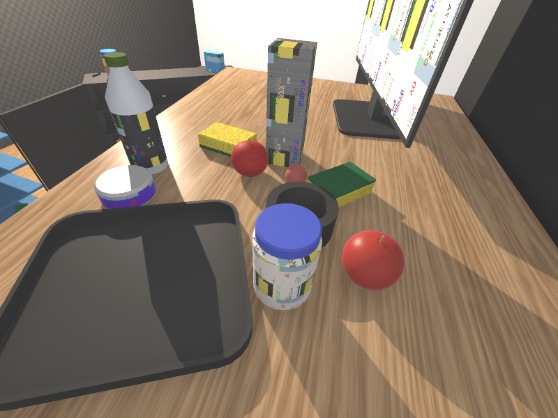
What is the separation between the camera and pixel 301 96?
441 mm

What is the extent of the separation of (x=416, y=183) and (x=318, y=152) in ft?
0.682

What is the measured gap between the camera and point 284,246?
244mm

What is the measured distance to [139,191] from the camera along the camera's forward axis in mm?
414

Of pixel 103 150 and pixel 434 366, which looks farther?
pixel 103 150

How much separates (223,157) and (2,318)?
0.395m

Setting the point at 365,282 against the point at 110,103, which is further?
the point at 110,103

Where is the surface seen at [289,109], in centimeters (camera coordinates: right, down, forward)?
(1.7, -17.2, 46.0)

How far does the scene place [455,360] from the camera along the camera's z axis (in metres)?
0.284

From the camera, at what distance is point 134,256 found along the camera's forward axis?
358 mm

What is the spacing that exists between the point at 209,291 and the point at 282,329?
0.325ft

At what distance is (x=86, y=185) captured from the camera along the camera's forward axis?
0.464 m

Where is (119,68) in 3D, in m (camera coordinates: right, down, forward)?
(-0.235, -0.207, 0.393)

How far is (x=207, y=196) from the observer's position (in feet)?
1.507

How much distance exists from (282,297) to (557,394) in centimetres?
28.9

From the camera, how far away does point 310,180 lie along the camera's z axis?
46.0 centimetres

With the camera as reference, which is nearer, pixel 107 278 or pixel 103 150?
pixel 107 278

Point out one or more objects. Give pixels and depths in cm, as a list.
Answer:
- jar (285, 255): 24.5 cm
- sponge (223, 138): 55.0 cm
- bottle (134, 115): 42.3 cm
- tray (125, 302): 31.0 cm
